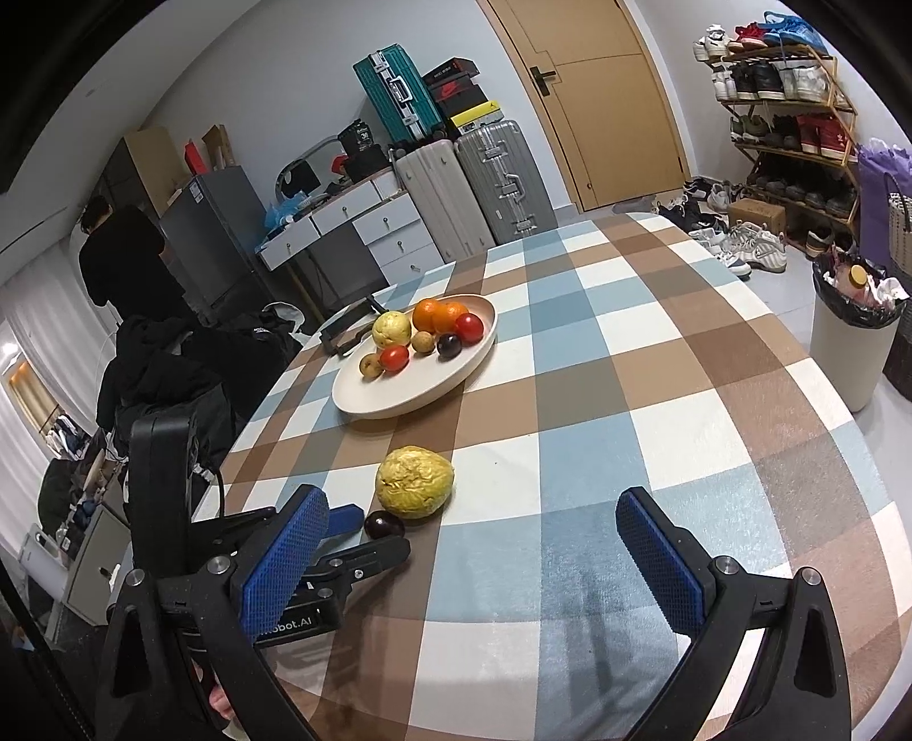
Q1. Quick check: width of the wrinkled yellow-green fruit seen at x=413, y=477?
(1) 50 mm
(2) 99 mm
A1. (1)

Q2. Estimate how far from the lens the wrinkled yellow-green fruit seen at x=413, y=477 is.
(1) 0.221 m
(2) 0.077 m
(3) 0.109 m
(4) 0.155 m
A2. (1)

